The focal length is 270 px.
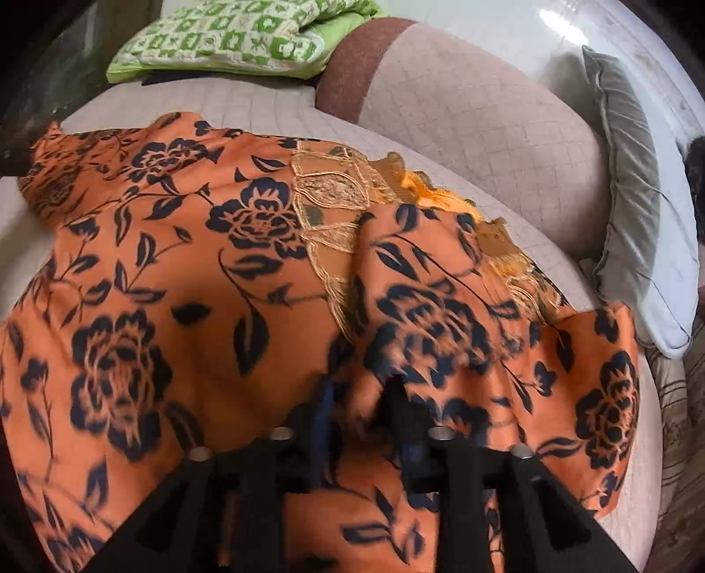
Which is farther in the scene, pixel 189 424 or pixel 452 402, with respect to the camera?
pixel 452 402

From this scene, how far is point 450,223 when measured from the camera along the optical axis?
17.9 cm

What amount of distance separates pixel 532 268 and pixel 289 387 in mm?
241

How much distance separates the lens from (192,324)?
0.386 feet

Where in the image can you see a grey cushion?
(630, 175)

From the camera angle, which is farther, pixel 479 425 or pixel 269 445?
pixel 479 425

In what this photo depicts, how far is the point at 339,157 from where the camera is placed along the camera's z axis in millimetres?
204

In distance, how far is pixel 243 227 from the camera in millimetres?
152

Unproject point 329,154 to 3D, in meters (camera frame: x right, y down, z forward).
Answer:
(-0.023, -0.133, 0.204)

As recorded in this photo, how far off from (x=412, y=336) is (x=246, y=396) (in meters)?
0.081

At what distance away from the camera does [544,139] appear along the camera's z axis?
0.869ft

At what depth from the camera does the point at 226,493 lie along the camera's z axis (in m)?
0.063

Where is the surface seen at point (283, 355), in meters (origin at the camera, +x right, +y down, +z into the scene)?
(-0.035, 0.021, 0.125)

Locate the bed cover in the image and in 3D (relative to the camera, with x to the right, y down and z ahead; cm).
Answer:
(247,104), at (-14.6, -27.4, 26.3)

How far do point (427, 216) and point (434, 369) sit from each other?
0.340 feet

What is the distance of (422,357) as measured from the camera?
0.123m

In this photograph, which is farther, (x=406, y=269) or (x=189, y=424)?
(x=406, y=269)

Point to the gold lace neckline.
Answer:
[335, 194]

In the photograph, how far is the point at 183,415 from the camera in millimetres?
97

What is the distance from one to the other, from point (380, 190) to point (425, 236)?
2.48 inches
